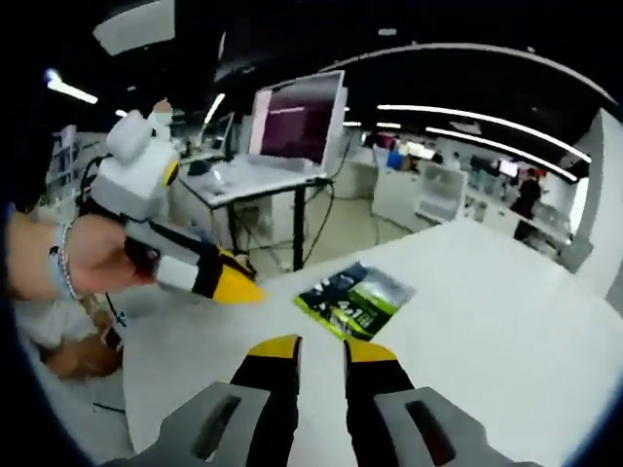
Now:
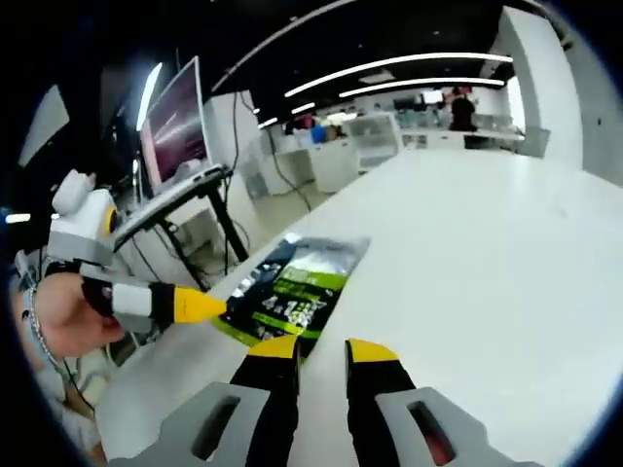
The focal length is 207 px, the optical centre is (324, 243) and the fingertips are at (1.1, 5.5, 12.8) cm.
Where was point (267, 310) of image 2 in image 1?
[341, 309]
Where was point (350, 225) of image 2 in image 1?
[406, 269]
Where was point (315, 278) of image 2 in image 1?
[376, 301]
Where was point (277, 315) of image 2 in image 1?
[348, 315]
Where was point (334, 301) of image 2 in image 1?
[384, 320]
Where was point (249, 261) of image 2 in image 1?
[324, 265]
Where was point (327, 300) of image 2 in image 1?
[379, 320]
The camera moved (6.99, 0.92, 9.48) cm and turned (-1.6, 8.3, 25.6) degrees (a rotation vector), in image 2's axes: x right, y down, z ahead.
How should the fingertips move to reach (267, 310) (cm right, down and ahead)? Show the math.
Match in image 1: (341, 309)
Lens distortion: too large to triangulate
Estimated depth ~ 17.3 cm
Right of the camera ~ -5.1 cm
Down from the camera ~ 6.1 cm
From the fingertips = (right, down, depth) - fingertips = (-5.1, 6.1, 17.3) - (1.1, 5.5, 12.8) = (-6.2, 0.6, 4.5) cm
Between the fingers? no
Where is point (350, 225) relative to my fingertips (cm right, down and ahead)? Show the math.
Match in image 1: (406, 269)
Lens distortion: too large to triangulate
Estimated depth ~ 28.0 cm
Right of the camera = (x - centre x) * depth / focal length = (350 - 324) * 28.0 / 207 = 3.5 cm
Down from the camera = (y - centre y) * depth / focal length = (225 - 243) * 28.0 / 207 = -2.4 cm
From the fingertips = (right, down, depth) - fingertips = (3.5, -2.4, 28.0) - (1.1, 5.5, 12.8) = (2.4, -7.9, 15.2) cm
Between the fingers? no
